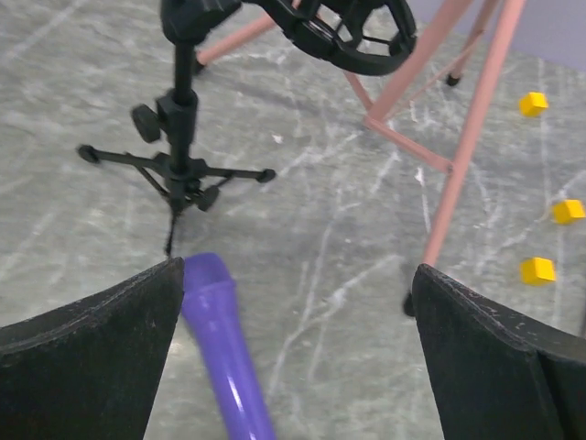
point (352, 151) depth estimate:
460 millimetres
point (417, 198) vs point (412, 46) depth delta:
247 millimetres
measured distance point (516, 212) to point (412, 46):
370 millimetres
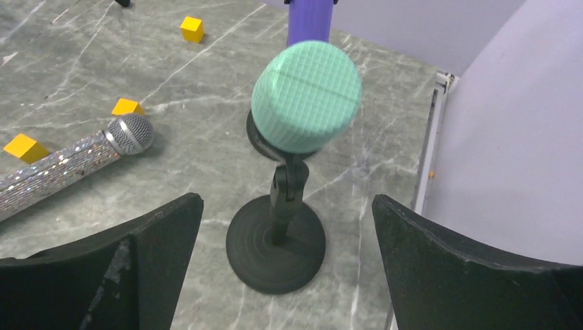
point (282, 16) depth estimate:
523 millimetres
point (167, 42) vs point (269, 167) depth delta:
73 millimetres
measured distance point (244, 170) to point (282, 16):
302 millimetres
